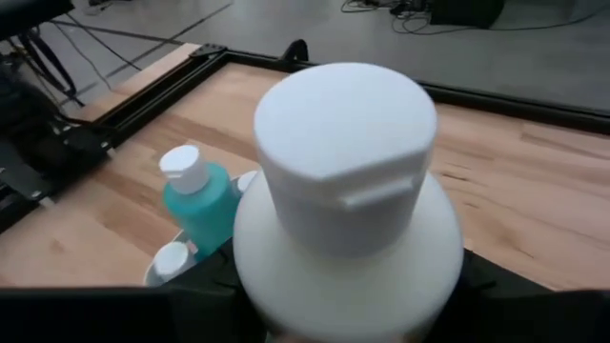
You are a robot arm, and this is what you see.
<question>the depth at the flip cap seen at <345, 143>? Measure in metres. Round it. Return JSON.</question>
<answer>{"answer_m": 0.04}</answer>
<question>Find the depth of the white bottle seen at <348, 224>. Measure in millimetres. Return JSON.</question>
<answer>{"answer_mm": 43}</answer>
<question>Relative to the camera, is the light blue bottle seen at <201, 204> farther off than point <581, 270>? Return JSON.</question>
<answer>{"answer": false}</answer>
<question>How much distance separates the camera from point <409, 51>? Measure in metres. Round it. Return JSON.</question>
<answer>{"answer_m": 2.35}</answer>
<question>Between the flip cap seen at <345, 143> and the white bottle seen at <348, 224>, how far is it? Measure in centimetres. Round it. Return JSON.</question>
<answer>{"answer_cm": 1}</answer>
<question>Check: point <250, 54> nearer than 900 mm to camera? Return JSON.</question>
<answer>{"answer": true}</answer>
